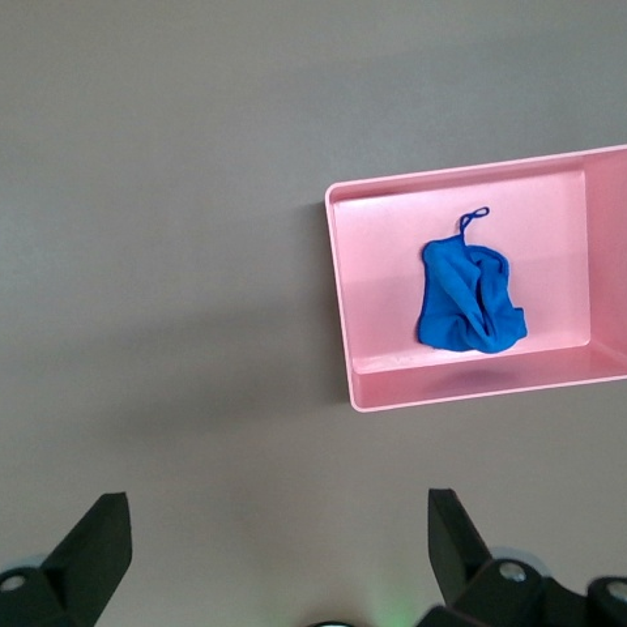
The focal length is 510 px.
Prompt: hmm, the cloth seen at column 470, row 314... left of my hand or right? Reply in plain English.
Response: The answer is right.

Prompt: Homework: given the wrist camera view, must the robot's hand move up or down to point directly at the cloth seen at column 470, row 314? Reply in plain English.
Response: It's up.

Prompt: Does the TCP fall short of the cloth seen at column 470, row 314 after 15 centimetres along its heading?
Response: yes

